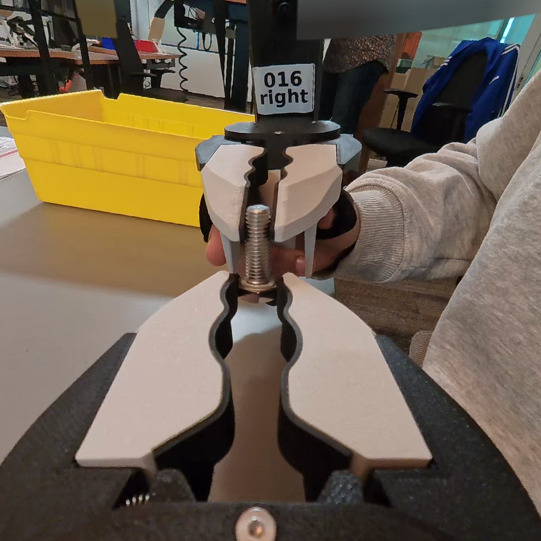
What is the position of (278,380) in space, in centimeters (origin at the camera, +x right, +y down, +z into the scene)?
(0.6, 7.8, 23.0)

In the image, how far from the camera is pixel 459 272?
1.139 ft

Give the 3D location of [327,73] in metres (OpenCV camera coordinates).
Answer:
(0.316, -1.075, 1.998)

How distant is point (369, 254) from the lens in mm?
306

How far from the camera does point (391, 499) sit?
0.180 ft

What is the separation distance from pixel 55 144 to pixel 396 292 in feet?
5.567

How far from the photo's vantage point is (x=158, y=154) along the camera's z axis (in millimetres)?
360

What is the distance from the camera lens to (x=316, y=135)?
204 mm

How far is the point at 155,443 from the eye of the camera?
63mm

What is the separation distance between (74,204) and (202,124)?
22.7 cm

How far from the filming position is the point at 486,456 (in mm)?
62

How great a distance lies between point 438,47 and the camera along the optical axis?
15.956ft

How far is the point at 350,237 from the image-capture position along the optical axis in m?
0.275

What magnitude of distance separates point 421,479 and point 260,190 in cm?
18.0

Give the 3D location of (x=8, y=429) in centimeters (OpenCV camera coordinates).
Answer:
(-14.1, 8.7, 17.4)

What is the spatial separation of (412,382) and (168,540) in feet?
0.193
